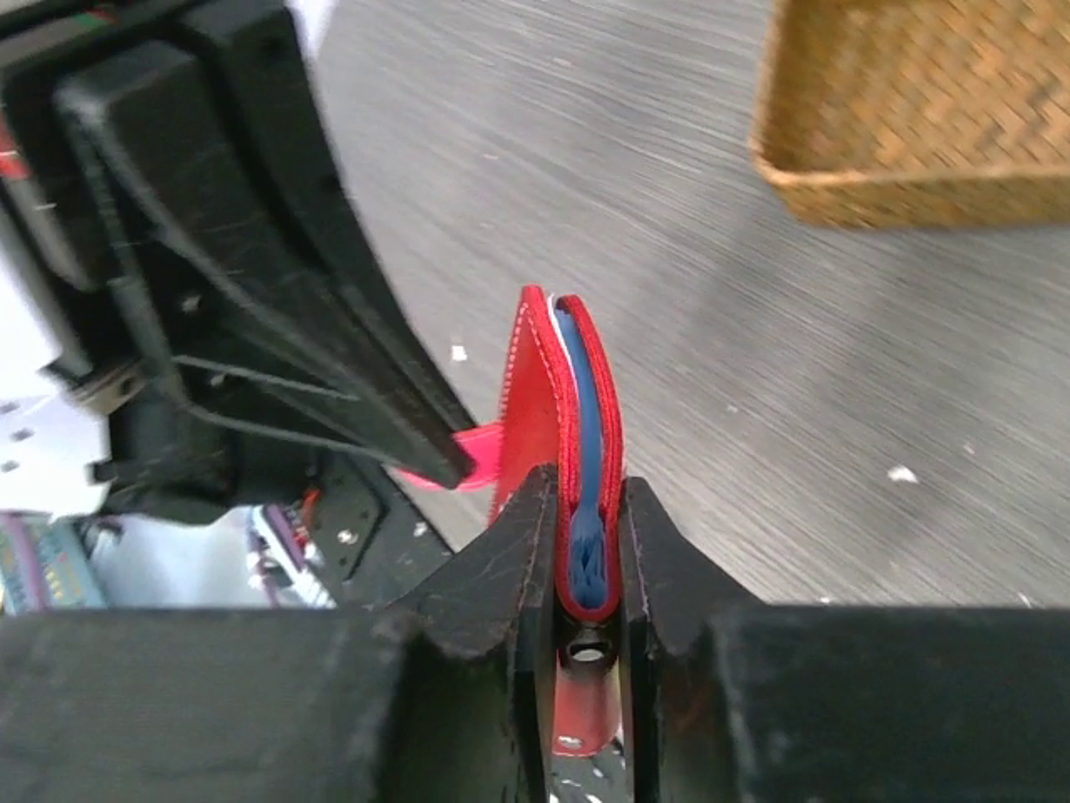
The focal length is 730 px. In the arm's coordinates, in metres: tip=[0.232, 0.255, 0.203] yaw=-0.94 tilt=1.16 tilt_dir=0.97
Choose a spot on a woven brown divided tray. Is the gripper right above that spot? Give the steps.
Woven brown divided tray: pixel (958, 112)
Spot straight below the gripper: (876, 504)
Error right in the picture ≈ 0.045 m
Error up in the picture ≈ 0.158 m
Picture right, in the arm's axes = (cos(yaw), sin(yaw)) = (cos(-0.94), sin(-0.94)) = (0.590, -0.808)
Picture up, in the arm's axes = (-sin(yaw), cos(yaw)) = (0.808, 0.590)
Move = error right · picture right + error up · picture up = 0.045 · (0.590, -0.808) + 0.158 · (0.808, 0.590) = (0.154, 0.057) m
New position = tip + move = (0.232, 0.255) + (0.154, 0.057) = (0.386, 0.312) m
Length of the move = √(0.154² + 0.057²) = 0.164 m
Lined up (within 0.02 m)? 0.164 ≥ 0.02, so no
